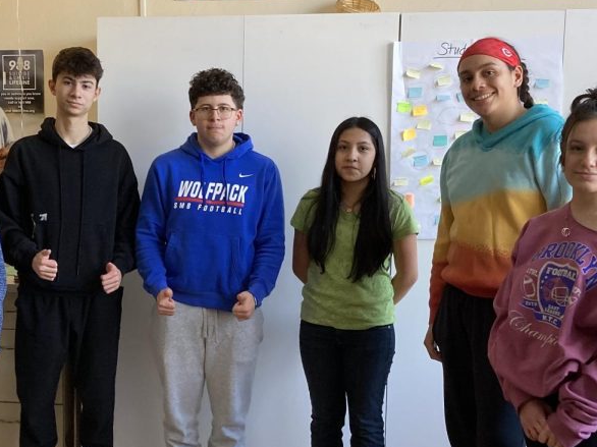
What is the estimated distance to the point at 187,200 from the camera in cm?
308

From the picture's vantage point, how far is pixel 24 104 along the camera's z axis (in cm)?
389

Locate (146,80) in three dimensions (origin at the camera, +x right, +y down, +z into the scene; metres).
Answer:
(-0.56, -0.52, 3.38)

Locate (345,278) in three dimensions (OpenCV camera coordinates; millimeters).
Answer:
(148, 177, 2957)

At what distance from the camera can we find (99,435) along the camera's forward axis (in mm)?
3105

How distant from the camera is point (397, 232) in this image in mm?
2978

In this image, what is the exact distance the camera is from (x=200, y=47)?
3361 mm

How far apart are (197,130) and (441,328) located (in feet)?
3.67

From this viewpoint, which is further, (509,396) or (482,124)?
(482,124)

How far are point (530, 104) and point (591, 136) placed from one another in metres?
0.58

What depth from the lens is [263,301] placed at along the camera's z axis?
10.9ft

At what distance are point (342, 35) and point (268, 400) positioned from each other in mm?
1344

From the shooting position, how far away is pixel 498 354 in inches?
82.1

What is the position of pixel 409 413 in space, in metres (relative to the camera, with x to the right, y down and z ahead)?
(0.40, 0.70, 3.37)

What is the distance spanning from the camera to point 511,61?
241cm

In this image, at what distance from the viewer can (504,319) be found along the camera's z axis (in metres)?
2.09

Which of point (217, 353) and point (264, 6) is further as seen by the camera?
point (264, 6)

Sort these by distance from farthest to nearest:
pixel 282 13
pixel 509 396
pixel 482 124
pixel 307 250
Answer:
pixel 282 13
pixel 307 250
pixel 482 124
pixel 509 396

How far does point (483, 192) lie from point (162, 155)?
1.19 m

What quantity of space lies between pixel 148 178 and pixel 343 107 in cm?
75

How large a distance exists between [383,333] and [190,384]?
0.69 m

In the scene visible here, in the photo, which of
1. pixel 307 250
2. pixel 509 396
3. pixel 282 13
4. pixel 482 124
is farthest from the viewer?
pixel 282 13

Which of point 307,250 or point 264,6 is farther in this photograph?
point 264,6
